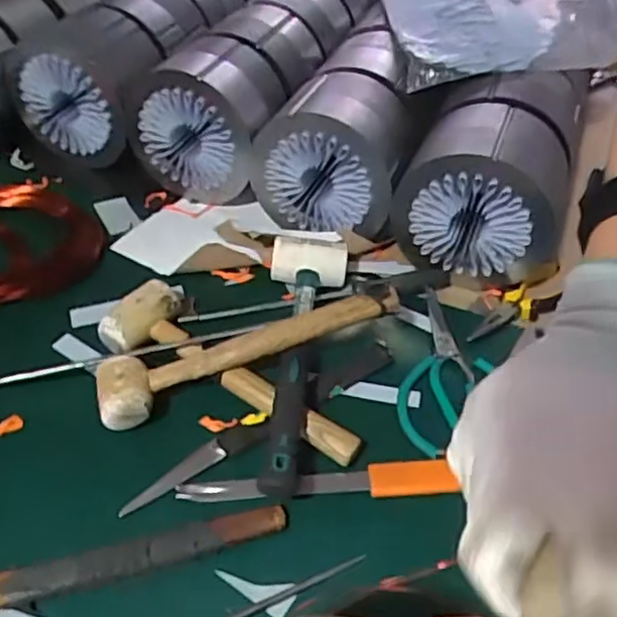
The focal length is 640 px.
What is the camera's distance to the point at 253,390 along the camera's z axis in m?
0.55

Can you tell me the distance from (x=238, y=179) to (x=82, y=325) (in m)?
0.25

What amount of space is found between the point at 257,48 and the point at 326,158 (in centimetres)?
20.5

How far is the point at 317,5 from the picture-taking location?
905 millimetres

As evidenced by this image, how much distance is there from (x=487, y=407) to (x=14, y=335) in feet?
1.64

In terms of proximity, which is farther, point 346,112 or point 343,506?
point 346,112

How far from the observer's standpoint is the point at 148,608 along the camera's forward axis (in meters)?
0.45

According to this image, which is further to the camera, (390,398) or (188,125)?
(188,125)

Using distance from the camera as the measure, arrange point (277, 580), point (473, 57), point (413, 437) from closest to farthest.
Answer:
point (277, 580) < point (413, 437) < point (473, 57)

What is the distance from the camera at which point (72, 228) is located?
0.70 m

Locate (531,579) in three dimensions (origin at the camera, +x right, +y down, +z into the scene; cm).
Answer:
(7.0, 8.5, 19.9)

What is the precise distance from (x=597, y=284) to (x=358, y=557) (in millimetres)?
307

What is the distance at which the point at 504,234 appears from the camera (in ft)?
2.05

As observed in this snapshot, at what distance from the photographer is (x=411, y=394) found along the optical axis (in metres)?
0.58

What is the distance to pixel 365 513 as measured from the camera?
501 mm

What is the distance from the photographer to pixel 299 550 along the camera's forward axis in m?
0.48

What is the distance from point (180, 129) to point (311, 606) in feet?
1.66

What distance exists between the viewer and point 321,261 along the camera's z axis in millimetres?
653

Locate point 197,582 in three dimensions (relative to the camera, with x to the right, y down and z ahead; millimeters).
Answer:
(-81, 199, 463)

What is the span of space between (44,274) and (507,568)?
1.908 feet

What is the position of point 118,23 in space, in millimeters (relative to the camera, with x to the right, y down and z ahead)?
(-232, -348, 777)

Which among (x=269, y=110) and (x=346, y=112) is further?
(x=269, y=110)

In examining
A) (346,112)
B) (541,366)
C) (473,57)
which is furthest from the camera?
(473,57)
